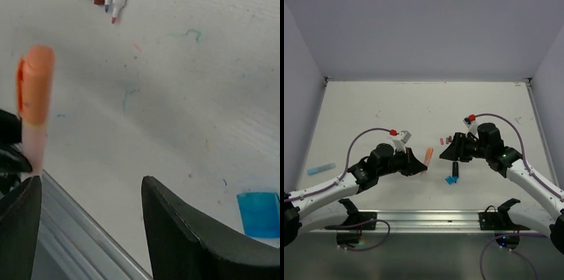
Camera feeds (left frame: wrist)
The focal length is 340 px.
**How wide is the orange cap located at (x=36, y=83) from the gripper's point of view?**
about 1.8 cm

**Which object has the greater depth, the orange cap located at (x=36, y=83) or the blue cap located at (x=260, y=211)?**
the blue cap

**Could you tell me how long the orange cap located at (x=36, y=83) is in the real world?**
about 4.2 cm

